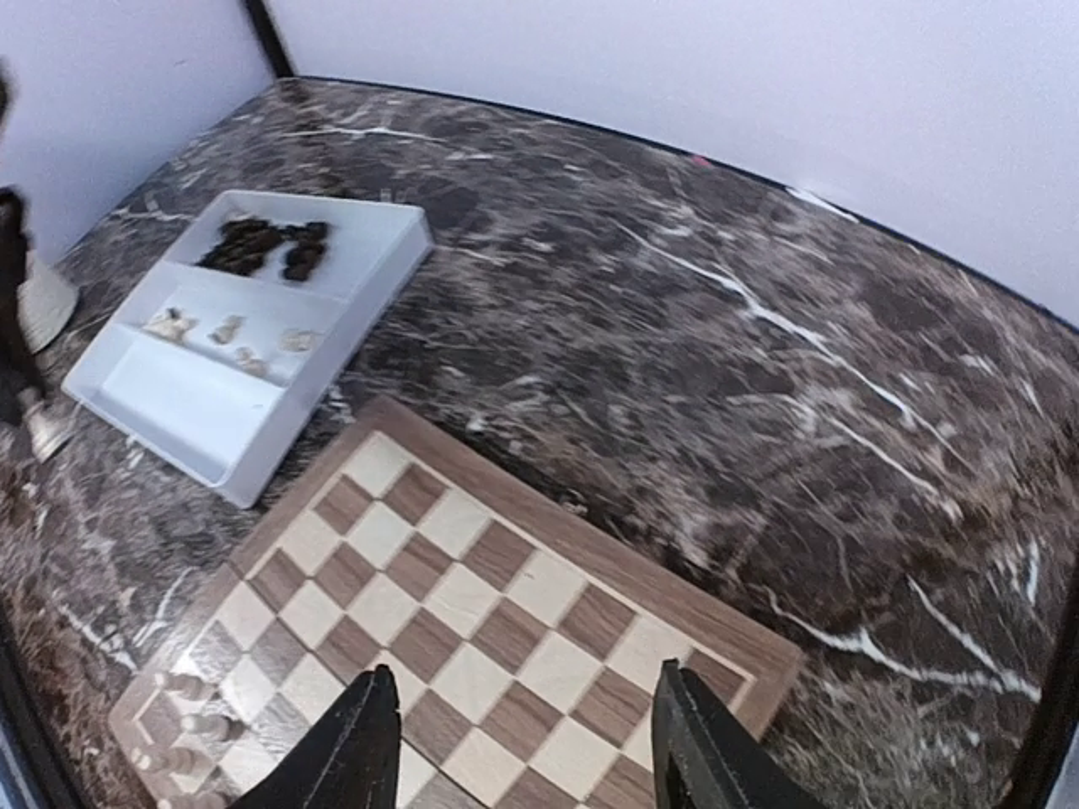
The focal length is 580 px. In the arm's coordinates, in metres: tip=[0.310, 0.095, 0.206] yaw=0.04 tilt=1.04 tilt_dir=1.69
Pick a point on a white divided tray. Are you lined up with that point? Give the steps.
White divided tray: pixel (223, 422)
Spot straight below the gripper: (576, 727)
Offset right in the image ≈ -0.255 m
Offset up in the image ≈ 0.201 m
Image right, in the arm's axes = (cos(yaw), sin(yaw)) = (cos(0.04), sin(0.04)) = (0.999, 0.040)
Image up, in the arm's axes = (-sin(yaw), cos(yaw)) = (-0.040, 0.999)
Move = offset right · image right + offset up · image up = -0.255 · (0.999, 0.040) + 0.201 · (-0.040, 0.999) = (-0.263, 0.191) m
New position = tip + move = (0.310, 0.095) + (-0.263, 0.191) = (0.047, 0.286) m
Length of the move = √((-0.263)² + 0.191²) = 0.325 m
Lined up (within 0.02 m)? 0.325 ≥ 0.02, so no
